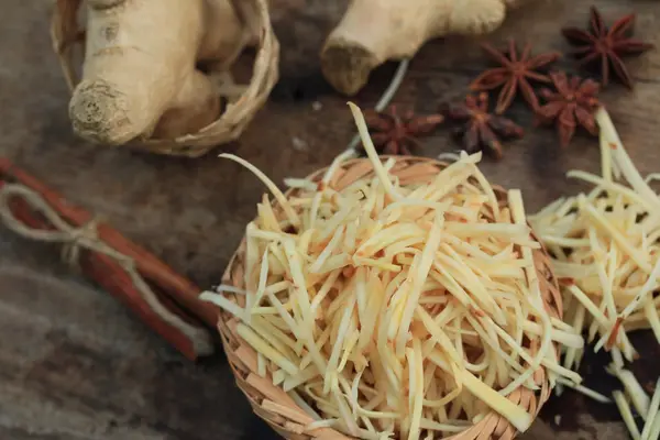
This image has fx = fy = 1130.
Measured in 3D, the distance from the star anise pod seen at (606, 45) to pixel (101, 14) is 0.166 metres.
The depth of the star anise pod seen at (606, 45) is 0.380 metres.
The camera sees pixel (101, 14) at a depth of 0.346 metres.
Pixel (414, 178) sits 0.345 metres from the camera.
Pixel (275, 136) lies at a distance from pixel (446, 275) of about 0.103 metres.
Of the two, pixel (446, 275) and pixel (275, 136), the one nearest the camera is pixel (446, 275).
